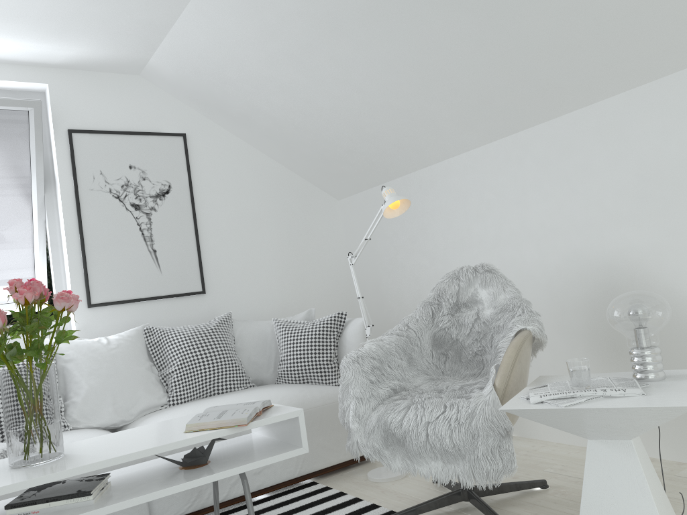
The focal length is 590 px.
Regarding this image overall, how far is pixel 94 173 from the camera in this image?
142 inches

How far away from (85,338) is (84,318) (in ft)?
0.38

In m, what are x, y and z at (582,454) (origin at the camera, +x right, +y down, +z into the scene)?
(1.13, 0.94, 2.83)

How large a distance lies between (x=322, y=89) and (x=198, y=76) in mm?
832

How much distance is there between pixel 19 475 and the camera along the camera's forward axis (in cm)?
176

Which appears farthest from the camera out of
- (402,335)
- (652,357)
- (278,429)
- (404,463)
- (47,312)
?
(402,335)

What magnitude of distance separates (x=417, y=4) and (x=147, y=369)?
2.23m

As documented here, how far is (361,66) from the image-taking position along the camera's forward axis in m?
3.04

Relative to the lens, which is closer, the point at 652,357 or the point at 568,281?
the point at 652,357

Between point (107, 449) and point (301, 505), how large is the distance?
103cm

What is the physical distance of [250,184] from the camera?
13.7 feet

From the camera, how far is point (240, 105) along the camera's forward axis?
3.77m

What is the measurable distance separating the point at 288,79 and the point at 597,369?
2.22 meters

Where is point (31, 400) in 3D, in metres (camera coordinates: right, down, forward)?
(-0.98, 0.45, 1.87)

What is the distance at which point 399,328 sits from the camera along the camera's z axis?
2.70 metres

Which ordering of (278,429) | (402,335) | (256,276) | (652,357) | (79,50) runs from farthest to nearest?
(256,276) > (79,50) > (402,335) > (278,429) > (652,357)

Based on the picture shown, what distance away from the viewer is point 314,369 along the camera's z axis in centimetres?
327

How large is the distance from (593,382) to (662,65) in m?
1.41

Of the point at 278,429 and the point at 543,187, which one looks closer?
the point at 278,429

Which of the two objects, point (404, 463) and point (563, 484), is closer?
point (404, 463)

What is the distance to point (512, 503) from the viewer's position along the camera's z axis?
2.36 meters

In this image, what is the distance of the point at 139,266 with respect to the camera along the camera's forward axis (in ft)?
12.1

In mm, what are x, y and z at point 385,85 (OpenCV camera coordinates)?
(220, -903, 3121)
